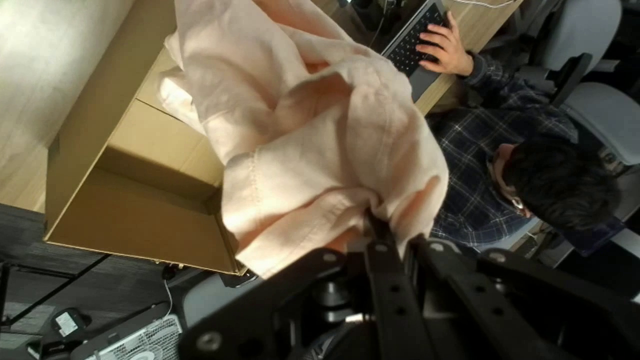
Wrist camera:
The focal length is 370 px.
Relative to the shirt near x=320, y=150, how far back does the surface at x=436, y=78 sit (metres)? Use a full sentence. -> The depth of the surface at x=436, y=78 minus the depth of the shirt near x=320, y=150 comes out to 0.918 metres.
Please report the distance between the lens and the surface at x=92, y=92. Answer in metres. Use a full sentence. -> The surface at x=92, y=92 appears at a camera distance of 0.618 metres.
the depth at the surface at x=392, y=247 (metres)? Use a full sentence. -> The surface at x=392, y=247 appears at a camera distance of 0.127 metres.
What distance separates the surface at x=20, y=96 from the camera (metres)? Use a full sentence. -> The camera is separated from the surface at x=20, y=96 by 0.629 metres.
